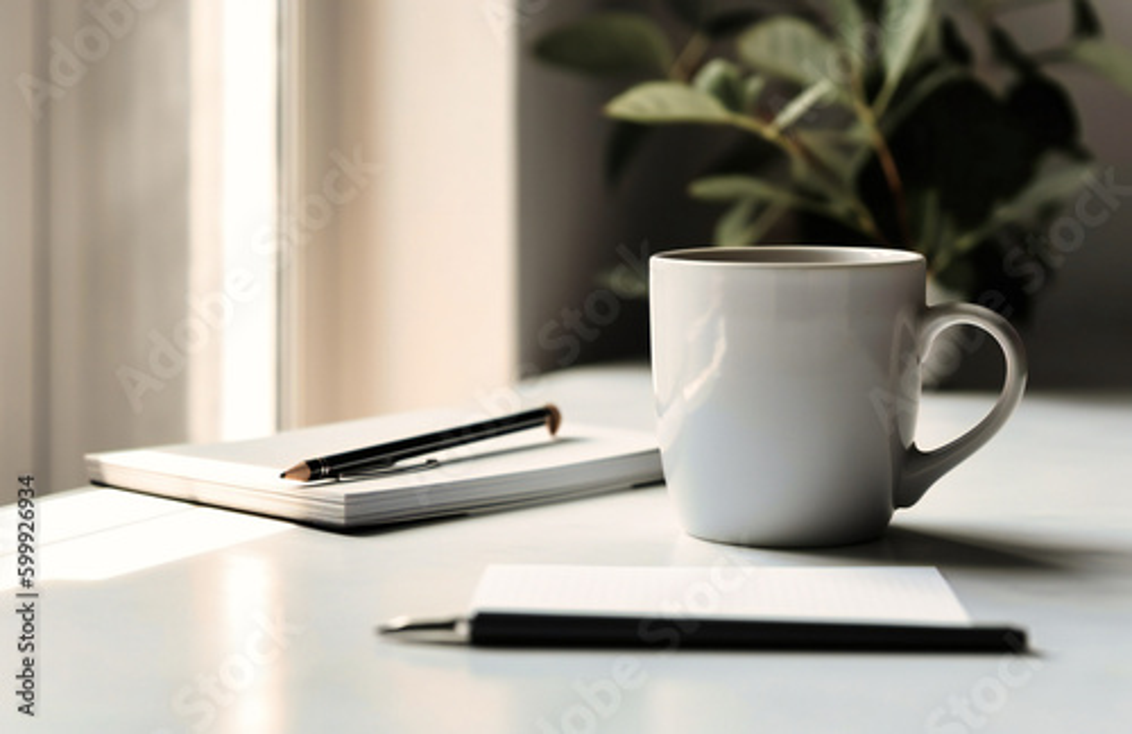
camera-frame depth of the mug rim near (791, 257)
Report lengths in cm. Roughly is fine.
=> I'd estimate 70 centimetres.
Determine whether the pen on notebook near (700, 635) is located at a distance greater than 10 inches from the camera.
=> yes
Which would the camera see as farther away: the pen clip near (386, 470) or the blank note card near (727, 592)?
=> The pen clip.
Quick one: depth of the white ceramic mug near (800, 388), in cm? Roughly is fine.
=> 64 centimetres or so.
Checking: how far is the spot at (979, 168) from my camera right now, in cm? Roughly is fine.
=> Maybe 97 centimetres.
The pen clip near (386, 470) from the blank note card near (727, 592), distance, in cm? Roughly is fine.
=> roughly 15 centimetres
